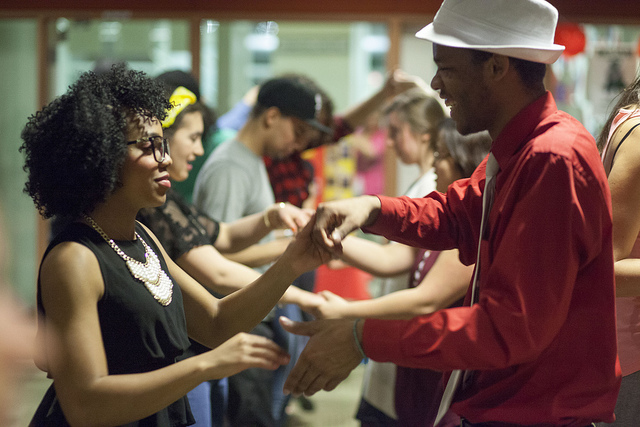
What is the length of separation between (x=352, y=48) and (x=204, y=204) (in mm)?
3165

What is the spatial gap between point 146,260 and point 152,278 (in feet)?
0.19

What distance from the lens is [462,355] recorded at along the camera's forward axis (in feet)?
4.24

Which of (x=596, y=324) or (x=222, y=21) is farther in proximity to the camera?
(x=222, y=21)

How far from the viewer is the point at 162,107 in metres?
1.69

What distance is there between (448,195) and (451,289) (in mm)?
636

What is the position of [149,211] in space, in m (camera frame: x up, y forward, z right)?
(0.01, 2.25, -0.59)

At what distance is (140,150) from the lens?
5.17 ft

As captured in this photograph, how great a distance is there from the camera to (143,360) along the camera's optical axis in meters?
1.48

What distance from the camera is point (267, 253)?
2805mm

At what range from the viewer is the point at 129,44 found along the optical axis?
5773 mm

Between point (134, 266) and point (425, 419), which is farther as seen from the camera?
point (425, 419)

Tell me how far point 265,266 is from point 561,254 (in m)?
2.08

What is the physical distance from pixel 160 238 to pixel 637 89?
1.61 m

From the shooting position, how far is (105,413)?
1328 mm

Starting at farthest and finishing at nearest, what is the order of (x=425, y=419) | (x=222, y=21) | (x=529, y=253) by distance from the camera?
(x=222, y=21), (x=425, y=419), (x=529, y=253)

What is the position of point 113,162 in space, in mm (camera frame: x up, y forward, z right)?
(118, 1497, -477)

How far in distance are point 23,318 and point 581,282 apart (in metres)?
1.09

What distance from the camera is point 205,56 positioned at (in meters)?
5.79

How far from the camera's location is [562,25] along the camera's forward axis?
558cm

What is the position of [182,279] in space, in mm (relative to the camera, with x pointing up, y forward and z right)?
(-181, 1775, -376)

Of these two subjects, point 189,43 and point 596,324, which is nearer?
point 596,324

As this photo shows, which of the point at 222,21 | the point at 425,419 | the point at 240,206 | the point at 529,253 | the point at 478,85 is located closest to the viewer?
the point at 529,253
